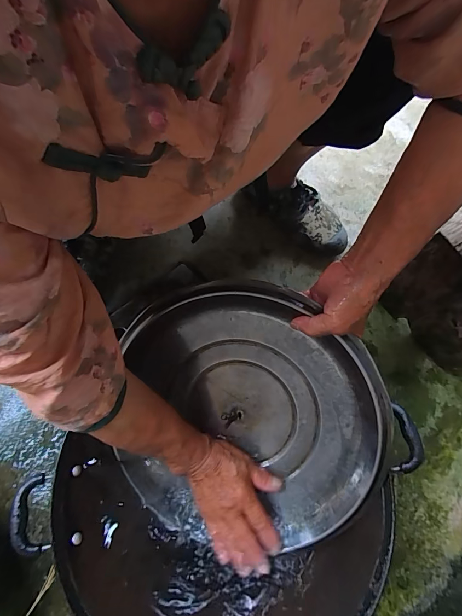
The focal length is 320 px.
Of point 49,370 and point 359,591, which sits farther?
point 359,591

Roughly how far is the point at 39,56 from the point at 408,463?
1.580 ft

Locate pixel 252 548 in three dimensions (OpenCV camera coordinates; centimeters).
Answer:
(2.7, 29.6, 39.1)

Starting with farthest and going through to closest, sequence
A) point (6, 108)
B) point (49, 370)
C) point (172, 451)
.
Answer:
1. point (172, 451)
2. point (49, 370)
3. point (6, 108)

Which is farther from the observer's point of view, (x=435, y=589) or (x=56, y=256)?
(x=435, y=589)

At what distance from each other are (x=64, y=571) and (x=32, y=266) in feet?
1.123

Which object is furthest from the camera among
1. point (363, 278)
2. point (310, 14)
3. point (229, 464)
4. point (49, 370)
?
point (229, 464)

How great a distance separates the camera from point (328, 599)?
0.355 m

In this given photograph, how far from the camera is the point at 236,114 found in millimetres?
225

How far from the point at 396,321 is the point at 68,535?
58.7 centimetres

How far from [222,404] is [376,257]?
0.870 feet

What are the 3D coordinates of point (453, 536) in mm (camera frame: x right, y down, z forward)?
(312, 321, 446)

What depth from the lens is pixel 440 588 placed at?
0.419m

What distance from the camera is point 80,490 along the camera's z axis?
0.394 m

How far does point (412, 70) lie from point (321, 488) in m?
0.450

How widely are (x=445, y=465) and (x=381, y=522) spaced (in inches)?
8.15

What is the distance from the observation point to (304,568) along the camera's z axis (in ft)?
1.284

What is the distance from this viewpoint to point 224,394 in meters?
0.429

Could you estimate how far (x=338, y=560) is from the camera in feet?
1.221

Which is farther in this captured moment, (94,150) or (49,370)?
(49,370)

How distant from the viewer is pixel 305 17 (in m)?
0.199

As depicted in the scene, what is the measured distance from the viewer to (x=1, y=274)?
0.660 feet

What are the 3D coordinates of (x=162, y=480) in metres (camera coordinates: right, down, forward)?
(-0.093, 0.237, 0.435)
